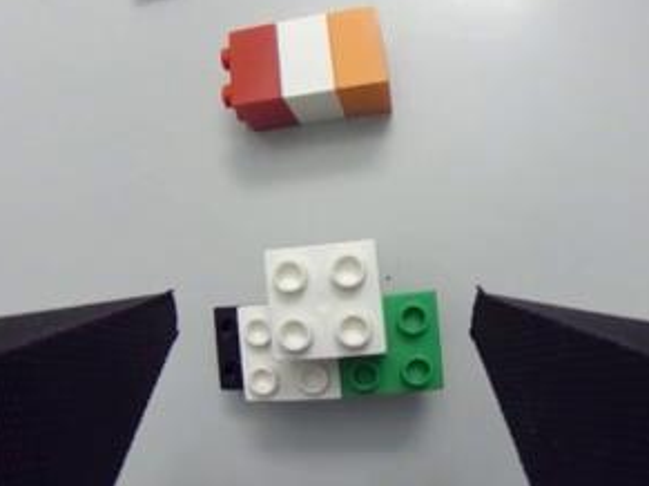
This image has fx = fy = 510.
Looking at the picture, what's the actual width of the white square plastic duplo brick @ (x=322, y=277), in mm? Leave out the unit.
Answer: 31
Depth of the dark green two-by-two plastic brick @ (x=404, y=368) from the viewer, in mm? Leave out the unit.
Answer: 140
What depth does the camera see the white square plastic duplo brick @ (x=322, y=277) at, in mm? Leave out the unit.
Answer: 135
